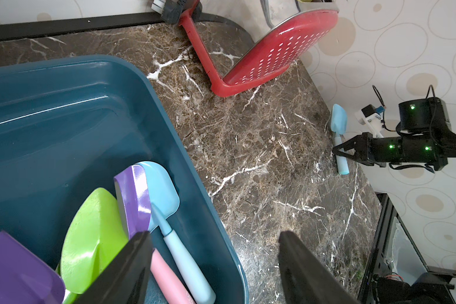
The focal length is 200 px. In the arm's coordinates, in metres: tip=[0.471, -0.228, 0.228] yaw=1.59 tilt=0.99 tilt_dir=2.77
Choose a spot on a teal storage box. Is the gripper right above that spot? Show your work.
Teal storage box: at (25, 123)
Going straight down, the gripper lands at: (134, 228)
Error right in the picture ≈ -0.141 m
Error up in the picture ≈ 0.108 m
Picture right, in the arm's axes = (cos(yaw), sin(yaw)) = (cos(1.59), sin(1.59)) = (-0.019, 1.000)
Picture up, in the arm's axes = (-sin(yaw), cos(yaw)) = (-1.000, -0.019)
Move = error right · picture right + error up · picture up = -0.141 · (-0.019, 1.000) + 0.108 · (-1.000, -0.019) = (-0.105, -0.143) m
Target = tip + move = (0.471, -0.228) + (-0.105, -0.143) = (0.366, -0.371) m
Distance to move = √((-0.105)² + (-0.143)²) = 0.177 m
Lined up (within 0.02 m)? 0.177 ≥ 0.02, so no
